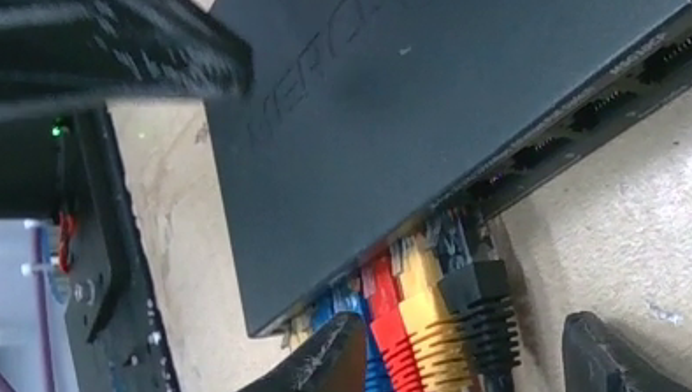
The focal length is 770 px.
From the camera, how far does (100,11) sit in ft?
0.542

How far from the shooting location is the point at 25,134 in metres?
0.433

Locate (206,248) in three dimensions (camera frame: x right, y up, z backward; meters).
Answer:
(-0.054, -0.022, -0.317)

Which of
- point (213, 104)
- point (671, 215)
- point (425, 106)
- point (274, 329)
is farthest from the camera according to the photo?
point (213, 104)

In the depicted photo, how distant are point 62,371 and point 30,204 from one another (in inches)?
5.04

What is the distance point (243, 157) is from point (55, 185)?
250 mm

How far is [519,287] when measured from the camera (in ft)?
0.532

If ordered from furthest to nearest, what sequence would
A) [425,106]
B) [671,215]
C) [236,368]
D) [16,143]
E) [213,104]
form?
[16,143], [236,368], [213,104], [425,106], [671,215]

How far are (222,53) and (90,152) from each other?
0.902 feet

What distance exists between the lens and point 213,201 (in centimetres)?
31.2

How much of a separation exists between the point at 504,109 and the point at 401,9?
39 mm

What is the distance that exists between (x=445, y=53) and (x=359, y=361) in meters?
0.059

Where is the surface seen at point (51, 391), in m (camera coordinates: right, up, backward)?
(-0.184, -0.125, -0.513)

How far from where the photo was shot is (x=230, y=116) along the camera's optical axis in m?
0.232

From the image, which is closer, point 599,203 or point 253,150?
point 599,203

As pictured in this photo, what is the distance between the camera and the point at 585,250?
5.75 inches

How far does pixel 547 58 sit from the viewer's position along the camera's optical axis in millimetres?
122

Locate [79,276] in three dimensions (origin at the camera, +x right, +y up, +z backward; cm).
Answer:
(-14.1, -4.4, -43.7)

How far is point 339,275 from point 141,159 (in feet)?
0.761

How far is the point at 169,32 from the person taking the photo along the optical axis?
169 mm

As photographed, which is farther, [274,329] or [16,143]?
[16,143]

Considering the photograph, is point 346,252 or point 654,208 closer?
point 654,208

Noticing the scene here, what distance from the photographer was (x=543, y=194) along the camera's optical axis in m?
0.156
